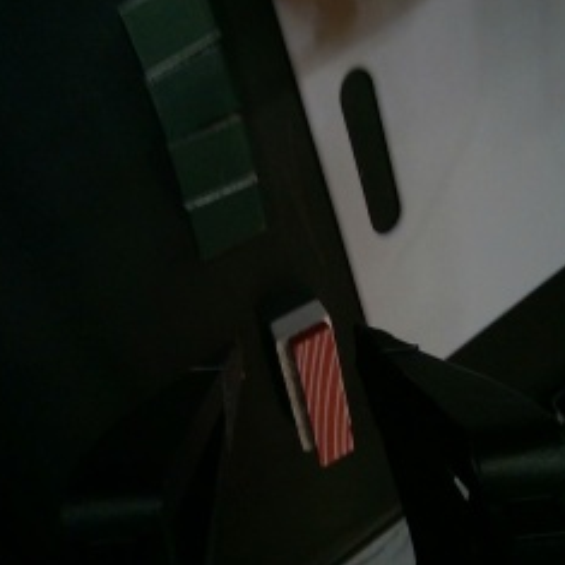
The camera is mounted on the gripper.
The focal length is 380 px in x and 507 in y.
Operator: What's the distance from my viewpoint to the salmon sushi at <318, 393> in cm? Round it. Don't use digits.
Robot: twenty-three centimetres
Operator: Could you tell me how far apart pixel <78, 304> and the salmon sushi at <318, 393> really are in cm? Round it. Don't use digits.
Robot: fifteen centimetres
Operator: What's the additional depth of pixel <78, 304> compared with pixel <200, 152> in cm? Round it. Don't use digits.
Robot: three centimetres
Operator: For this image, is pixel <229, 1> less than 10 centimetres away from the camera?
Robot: no
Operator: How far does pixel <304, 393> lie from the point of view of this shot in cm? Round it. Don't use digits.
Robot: twenty-four centimetres
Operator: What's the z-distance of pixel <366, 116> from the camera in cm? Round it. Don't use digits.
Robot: twenty-two centimetres
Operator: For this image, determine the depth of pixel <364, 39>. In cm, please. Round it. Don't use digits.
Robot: twenty-one centimetres
